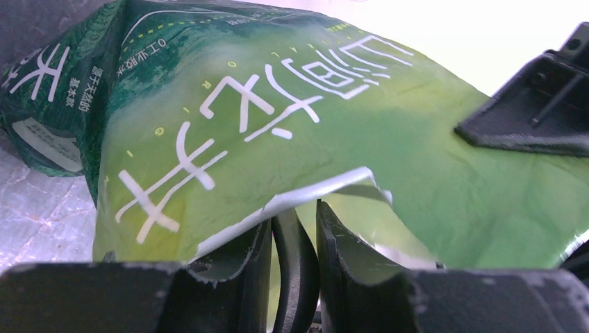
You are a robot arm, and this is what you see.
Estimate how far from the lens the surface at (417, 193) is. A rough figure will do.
0.12 m.
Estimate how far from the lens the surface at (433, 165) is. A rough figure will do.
0.13 m.
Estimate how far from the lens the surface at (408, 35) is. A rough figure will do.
0.54 m.
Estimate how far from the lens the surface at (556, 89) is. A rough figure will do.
0.17 m.
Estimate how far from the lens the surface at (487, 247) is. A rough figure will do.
0.11 m.
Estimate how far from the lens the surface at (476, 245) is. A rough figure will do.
0.11 m.
